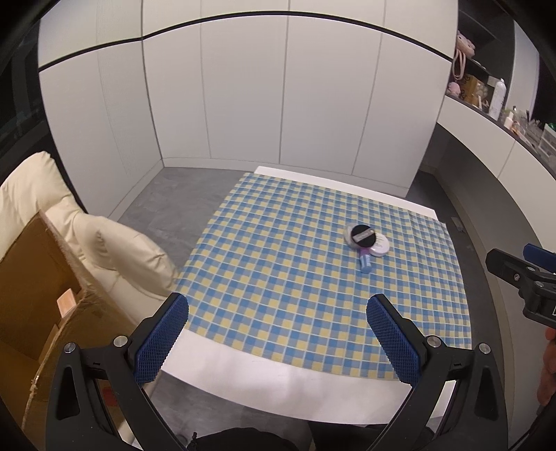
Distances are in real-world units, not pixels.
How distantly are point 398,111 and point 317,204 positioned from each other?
3.072 ft

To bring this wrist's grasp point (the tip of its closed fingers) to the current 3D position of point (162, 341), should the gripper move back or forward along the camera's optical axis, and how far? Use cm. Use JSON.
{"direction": "back", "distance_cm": 5.5}

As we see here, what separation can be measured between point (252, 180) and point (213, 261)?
260 millimetres

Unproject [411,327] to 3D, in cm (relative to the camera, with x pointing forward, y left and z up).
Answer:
(7.1, -5.7, -3.9)

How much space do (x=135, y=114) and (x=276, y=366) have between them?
145.3 cm

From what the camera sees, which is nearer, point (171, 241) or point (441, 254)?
point (441, 254)

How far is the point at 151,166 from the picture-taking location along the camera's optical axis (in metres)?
1.278

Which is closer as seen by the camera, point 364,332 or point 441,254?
point 364,332

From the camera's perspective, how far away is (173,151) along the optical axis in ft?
4.337

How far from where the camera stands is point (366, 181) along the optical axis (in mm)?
1285

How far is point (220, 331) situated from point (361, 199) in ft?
1.446

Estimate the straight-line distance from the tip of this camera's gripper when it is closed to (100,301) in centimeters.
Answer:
17.9

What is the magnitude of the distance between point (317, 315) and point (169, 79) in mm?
1421

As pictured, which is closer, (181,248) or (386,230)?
(386,230)

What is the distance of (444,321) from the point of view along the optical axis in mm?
287

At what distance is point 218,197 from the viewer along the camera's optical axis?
1187 millimetres

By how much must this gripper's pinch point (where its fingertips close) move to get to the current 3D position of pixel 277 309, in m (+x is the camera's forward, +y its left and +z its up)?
(0.183, -0.001, -0.081)

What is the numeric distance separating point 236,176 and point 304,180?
0.892m

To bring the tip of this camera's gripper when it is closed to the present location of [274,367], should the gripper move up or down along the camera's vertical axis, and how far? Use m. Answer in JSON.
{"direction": "down", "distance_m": 0.150}

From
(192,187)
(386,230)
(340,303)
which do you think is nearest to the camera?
(340,303)

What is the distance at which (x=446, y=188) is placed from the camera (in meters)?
1.421

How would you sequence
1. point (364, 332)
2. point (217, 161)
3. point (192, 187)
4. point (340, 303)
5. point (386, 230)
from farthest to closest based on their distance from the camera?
point (217, 161), point (192, 187), point (386, 230), point (340, 303), point (364, 332)

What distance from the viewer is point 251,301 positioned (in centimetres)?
32.0

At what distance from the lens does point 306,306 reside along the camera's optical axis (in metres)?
0.319

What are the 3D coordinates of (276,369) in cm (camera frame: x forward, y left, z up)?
(25.1, 0.0, -18.7)

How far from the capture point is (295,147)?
120.0 centimetres

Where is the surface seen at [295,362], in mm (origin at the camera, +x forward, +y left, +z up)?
(259, -27, -180)
